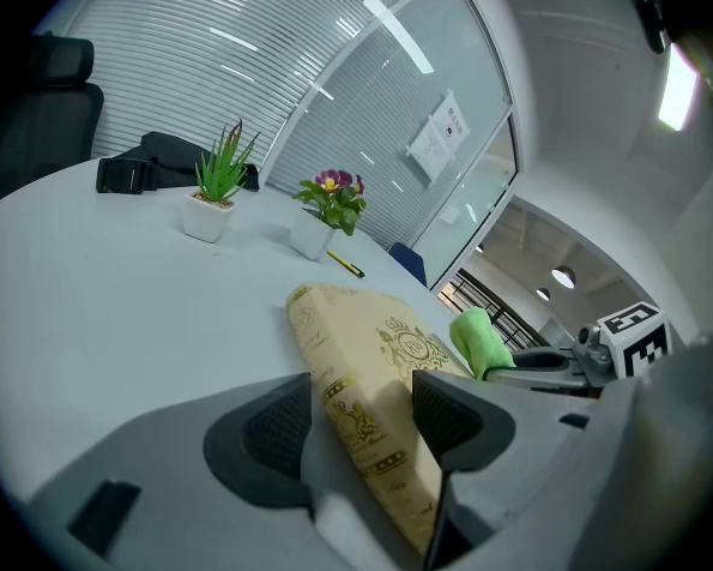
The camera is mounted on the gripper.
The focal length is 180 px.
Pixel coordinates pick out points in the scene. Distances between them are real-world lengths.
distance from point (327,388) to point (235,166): 23.4 centimeters.
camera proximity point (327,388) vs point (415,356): Point (327,388).
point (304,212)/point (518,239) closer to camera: Point (304,212).
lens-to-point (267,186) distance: 63.0 centimeters.
